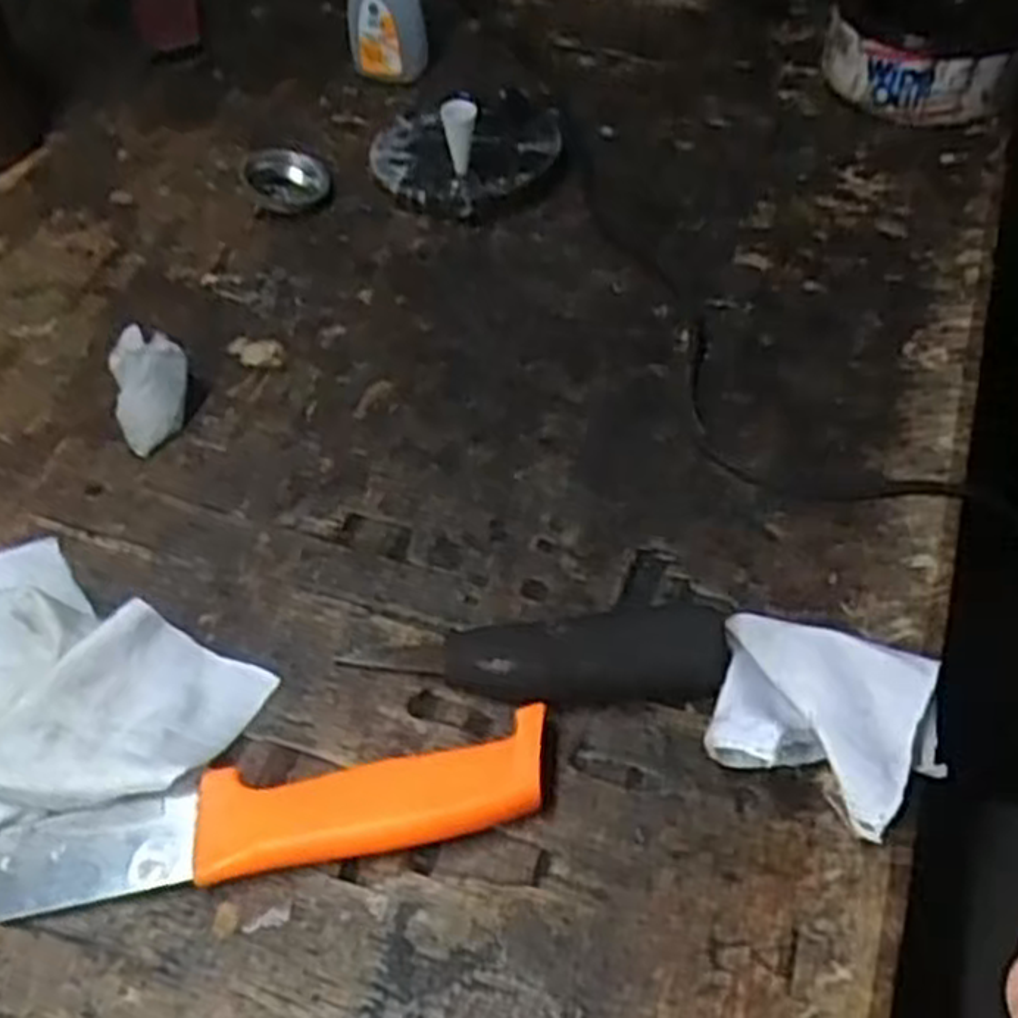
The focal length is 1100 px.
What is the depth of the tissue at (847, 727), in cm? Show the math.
Edge pixels: (716, 702), (946, 770)
Actual size ≈ 7.8 cm
Size in pixels = √((946 − 716)² + (770 − 702)²) = 240 px
Distance = focal length × actual size / size in pixels = 1100 × 7.8 / 240 = 35.8 cm
